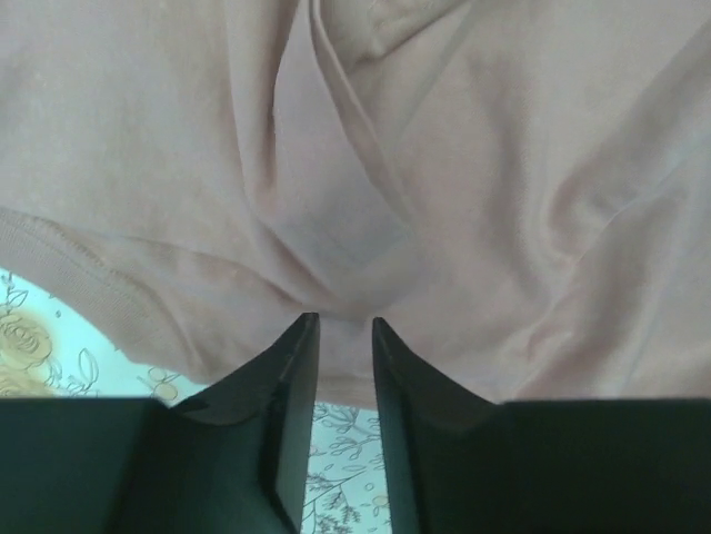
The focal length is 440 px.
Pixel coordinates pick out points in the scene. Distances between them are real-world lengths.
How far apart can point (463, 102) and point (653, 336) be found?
0.12 metres

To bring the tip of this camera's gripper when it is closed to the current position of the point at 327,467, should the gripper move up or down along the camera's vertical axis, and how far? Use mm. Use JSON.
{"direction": "down", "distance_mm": 84}

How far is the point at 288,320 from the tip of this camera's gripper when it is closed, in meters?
0.03

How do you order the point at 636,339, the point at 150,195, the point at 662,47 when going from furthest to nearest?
the point at 636,339, the point at 150,195, the point at 662,47

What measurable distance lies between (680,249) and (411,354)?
12.3 cm

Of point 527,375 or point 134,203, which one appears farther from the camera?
point 527,375

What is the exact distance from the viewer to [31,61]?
0.448 feet

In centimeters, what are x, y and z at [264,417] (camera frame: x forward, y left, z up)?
(6.4, 1.2, -2.2)

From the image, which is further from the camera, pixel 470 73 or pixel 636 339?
pixel 636 339

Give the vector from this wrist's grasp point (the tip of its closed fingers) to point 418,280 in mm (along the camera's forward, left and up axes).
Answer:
(19, -29, 14)

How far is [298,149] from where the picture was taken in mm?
130

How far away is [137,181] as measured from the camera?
0.15 metres

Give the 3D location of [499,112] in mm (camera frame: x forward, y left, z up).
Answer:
(139, -49, 50)

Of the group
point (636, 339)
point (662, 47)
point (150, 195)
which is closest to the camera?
point (662, 47)

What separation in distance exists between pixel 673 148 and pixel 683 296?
6.1 centimetres

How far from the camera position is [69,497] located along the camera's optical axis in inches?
1.15

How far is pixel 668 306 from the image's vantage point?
0.17m

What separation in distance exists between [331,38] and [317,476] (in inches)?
8.15

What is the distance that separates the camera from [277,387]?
8.4 centimetres

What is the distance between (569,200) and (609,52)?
4.7 cm

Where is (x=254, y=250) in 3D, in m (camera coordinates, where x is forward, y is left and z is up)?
(0.158, 0.033, 0.007)

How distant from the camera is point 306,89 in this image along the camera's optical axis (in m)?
0.12

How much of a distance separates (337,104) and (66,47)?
0.289 ft

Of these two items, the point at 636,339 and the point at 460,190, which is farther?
the point at 636,339

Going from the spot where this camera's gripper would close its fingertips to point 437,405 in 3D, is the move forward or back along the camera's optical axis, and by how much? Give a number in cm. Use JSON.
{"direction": "back", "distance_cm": 7.6}

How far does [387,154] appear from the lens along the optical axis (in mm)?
146

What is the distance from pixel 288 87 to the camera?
12.4cm
